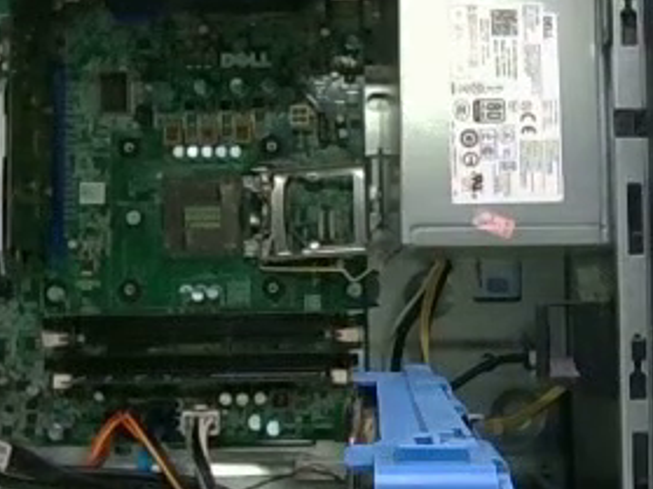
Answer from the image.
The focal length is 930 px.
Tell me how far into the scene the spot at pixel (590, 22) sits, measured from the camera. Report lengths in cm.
35 cm.

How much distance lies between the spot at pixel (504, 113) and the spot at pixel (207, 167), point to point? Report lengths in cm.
19 cm.

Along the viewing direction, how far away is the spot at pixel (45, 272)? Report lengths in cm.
49 cm.

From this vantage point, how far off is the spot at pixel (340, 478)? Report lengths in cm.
49 cm.

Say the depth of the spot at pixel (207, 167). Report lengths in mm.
493 mm.

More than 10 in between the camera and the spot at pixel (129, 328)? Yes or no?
Yes.

